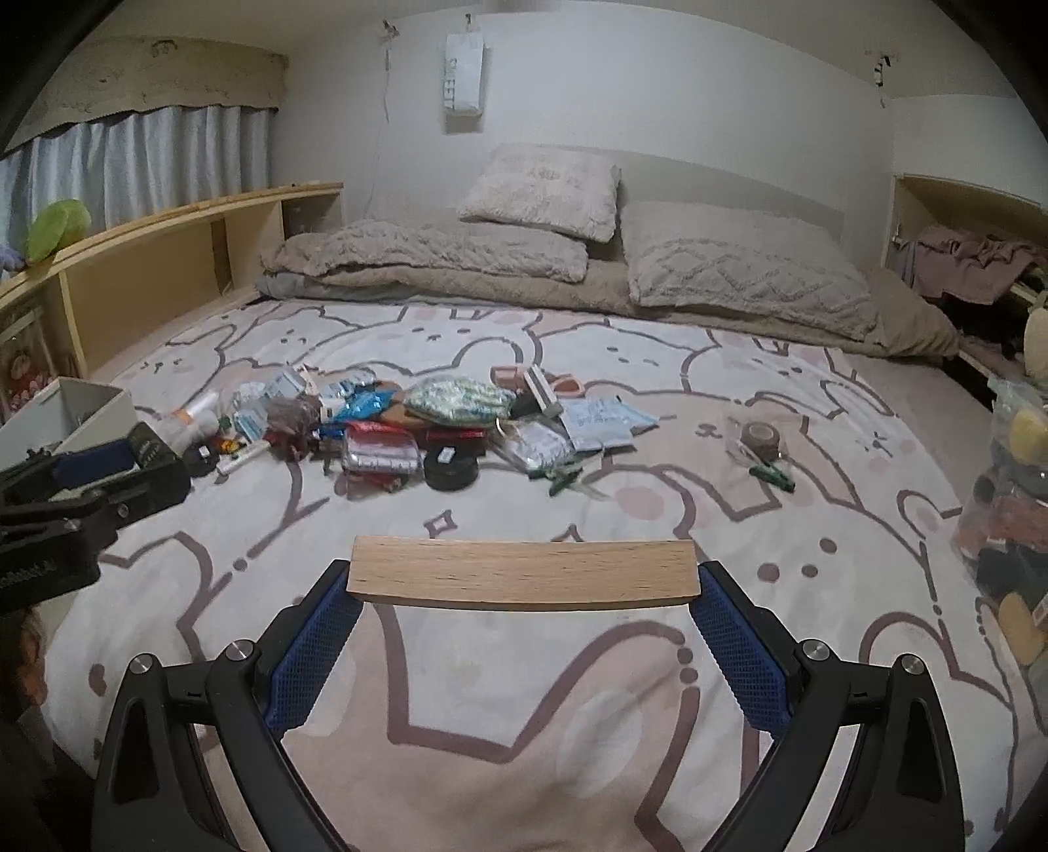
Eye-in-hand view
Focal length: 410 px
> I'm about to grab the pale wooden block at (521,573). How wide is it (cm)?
1.9 cm
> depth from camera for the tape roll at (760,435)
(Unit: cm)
39.4 cm
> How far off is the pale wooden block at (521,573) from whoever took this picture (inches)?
4.1 in
